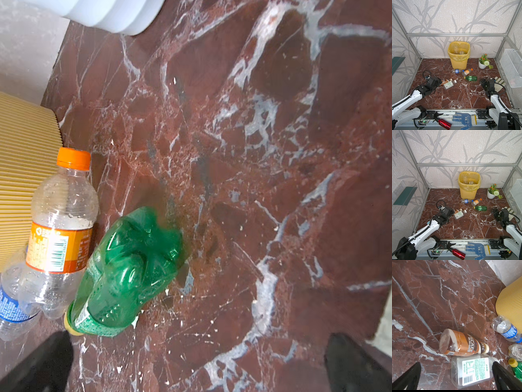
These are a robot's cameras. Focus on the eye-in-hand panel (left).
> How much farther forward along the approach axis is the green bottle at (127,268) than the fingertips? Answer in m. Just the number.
0.069
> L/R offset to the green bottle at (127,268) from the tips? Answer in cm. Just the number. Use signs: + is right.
-4.0
